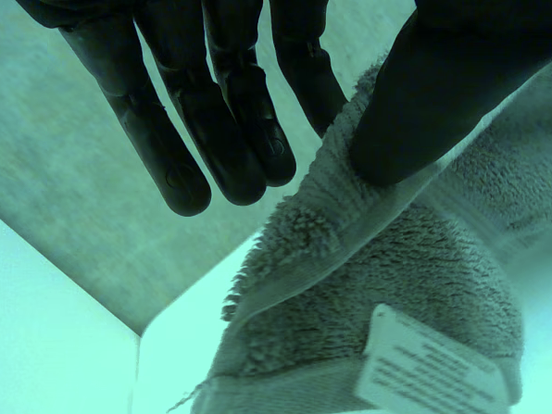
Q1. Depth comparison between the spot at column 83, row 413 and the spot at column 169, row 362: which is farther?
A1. the spot at column 169, row 362

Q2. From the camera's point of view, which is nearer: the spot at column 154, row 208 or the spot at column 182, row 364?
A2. the spot at column 182, row 364

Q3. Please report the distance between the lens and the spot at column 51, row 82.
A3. 61.1 centimeters

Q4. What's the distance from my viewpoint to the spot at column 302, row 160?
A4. 77.8 centimeters

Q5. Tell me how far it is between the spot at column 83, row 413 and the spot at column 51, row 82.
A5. 51.0 centimeters

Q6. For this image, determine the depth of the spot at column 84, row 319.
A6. 63.0 centimeters

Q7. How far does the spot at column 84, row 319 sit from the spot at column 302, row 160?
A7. 50.7 centimeters

